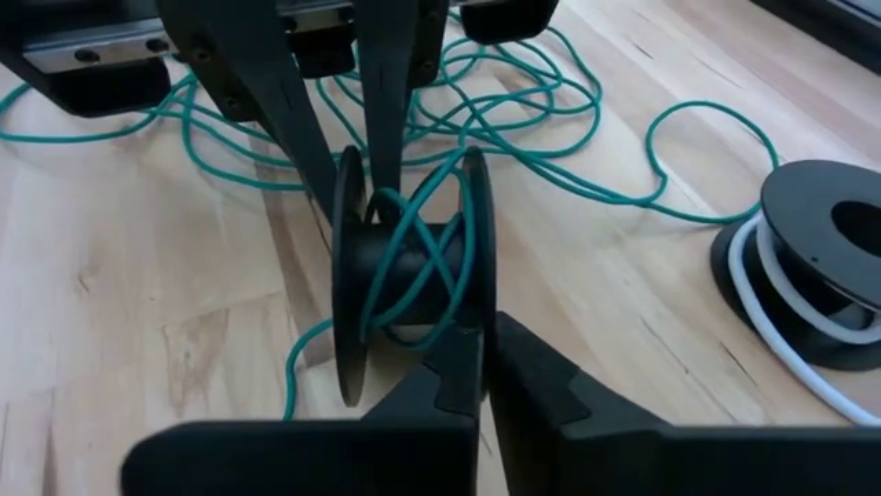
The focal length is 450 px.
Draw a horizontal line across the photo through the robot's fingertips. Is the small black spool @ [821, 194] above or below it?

Above.

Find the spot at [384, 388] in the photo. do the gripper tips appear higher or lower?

Higher.

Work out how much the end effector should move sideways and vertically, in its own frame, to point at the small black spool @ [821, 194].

11.8 centimeters to the right; 2.1 centimeters up.

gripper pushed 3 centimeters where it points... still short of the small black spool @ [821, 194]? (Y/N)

Y.

